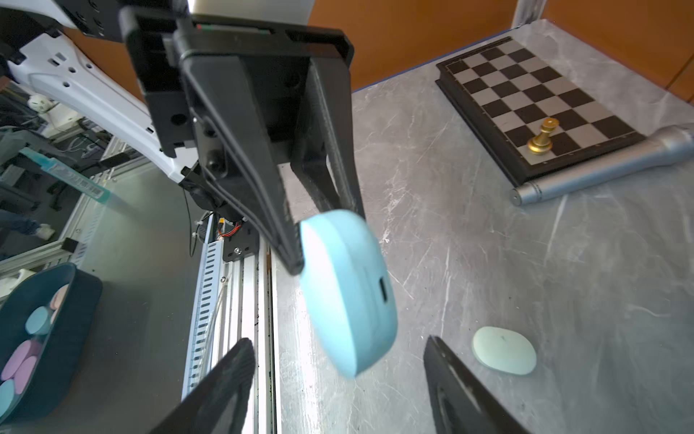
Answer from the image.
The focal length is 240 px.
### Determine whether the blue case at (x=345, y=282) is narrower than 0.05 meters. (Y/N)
Y

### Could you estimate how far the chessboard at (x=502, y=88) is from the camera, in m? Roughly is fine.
approximately 0.44 meters

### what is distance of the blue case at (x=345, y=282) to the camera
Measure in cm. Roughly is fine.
approximately 8 centimeters

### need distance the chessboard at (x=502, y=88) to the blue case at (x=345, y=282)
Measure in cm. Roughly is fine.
approximately 52 centimeters

